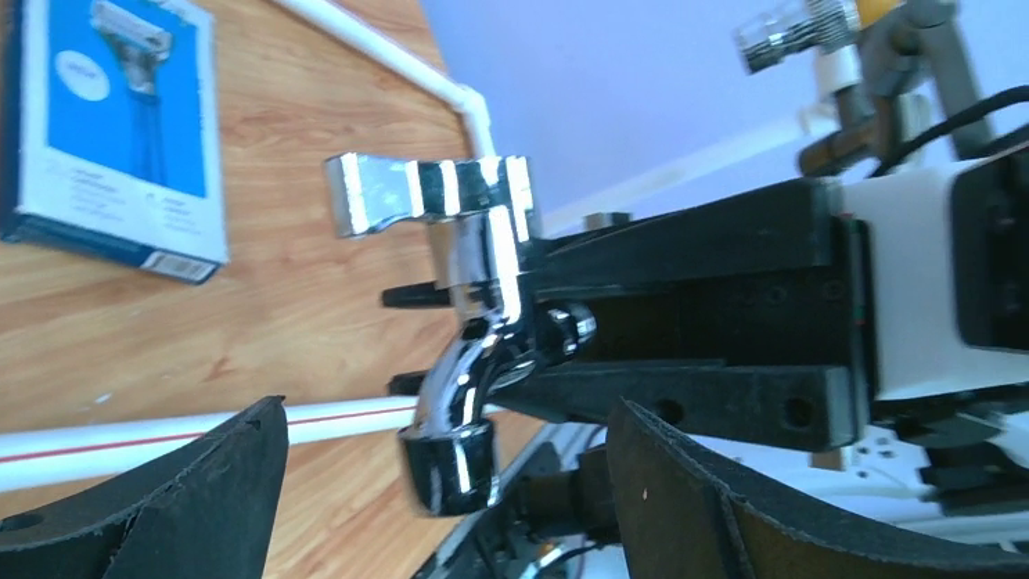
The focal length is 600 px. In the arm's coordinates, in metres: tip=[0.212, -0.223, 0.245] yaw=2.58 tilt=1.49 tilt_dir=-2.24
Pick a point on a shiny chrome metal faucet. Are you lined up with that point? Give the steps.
Shiny chrome metal faucet: at (468, 197)
Spot straight below the gripper: (447, 408)
Offset right in the picture ≈ -0.019 m (as if seen from straight overhead; perspective puts the point's pixel right of the landing spot)
Offset up in the picture ≈ 0.044 m
Picture right, in the arm's axes = (cos(yaw), sin(yaw)) = (cos(2.58), sin(2.58)) = (-0.846, 0.533)
Picture up, in the arm's axes = (-sin(yaw), cos(yaw)) = (-0.533, -0.846)
Move = offset right × picture right + offset up × picture up = -0.019 × (-0.846, 0.533) + 0.044 × (-0.533, -0.846) = (-0.007, -0.047) m
New position = tip + move = (0.212, -0.223) + (-0.007, -0.047) = (0.205, -0.270) m
Distance to move = √((-0.007)² + (-0.047)²) = 0.048 m
Lined up (within 0.02 m)? 0.048 ≥ 0.02, so no
